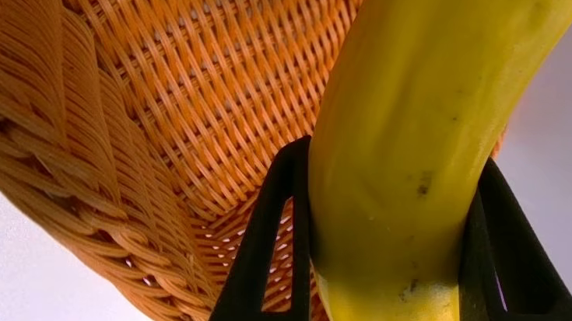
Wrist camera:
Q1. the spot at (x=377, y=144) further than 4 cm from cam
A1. Yes.

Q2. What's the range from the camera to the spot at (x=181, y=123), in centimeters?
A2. 22.3 cm.

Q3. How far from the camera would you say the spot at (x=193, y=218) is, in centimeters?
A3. 24.6 cm.

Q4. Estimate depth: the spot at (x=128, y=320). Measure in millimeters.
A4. 276 mm.

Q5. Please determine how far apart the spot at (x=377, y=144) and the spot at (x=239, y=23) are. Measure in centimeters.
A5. 14.6 cm.

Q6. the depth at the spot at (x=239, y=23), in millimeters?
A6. 219 mm.

